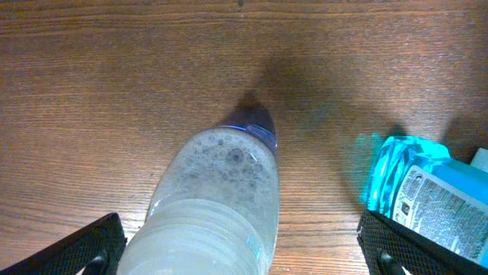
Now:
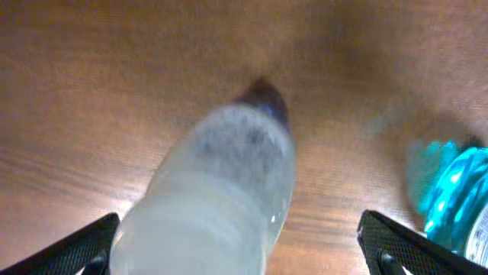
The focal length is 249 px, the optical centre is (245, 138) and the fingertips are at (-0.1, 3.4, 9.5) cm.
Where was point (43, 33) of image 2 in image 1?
out of view
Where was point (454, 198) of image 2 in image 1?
[383, 185]
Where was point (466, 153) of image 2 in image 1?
[387, 141]
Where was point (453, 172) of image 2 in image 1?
[380, 161]
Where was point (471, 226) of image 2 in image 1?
[394, 201]
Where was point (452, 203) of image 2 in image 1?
[383, 190]
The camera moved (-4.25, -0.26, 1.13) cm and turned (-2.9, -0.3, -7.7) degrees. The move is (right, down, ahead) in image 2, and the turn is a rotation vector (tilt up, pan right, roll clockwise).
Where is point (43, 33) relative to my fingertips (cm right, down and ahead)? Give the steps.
Match in image 1: out of view, so can't triangulate
Depth ≈ 18.5 cm
Right of the camera ≈ -15.2 cm
Down from the camera ≈ -7.9 cm
From the fingertips = (right, down, depth) - fingertips = (-15.2, -7.9, 18.5) - (-0.1, 3.4, 9.5) = (-15.1, -11.3, 9.0) cm
Is that point where the fingertips would close? no
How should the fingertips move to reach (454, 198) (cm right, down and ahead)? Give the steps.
Match in image 1: (383, 185)
Lens distortion: small
Without the rotation = (383, 185) rotated by (2.9, 0.3, 7.7) degrees = (377, 190)
Disparity in x = 377 - 454 = -77 px
Pixels from centre = 377 - 245 = 132 px
Depth = (focal length × move right - pixels from centre × move ahead) / disparity = (249 × (-4.25) - 132 × 1.13) / (-77) = (-1058.25 - 149.16) / (-77) = -1207.41 / (-77) = 15.7 cm
Right of the camera ≈ 13.4 cm
Down from the camera ≈ 3.9 cm
From the fingertips = (right, down, depth) - fingertips = (13.4, 3.9, 15.7) - (-0.1, 3.4, 9.5) = (13.5, 0.5, 6.2) cm
Is that point where the fingertips would close? no
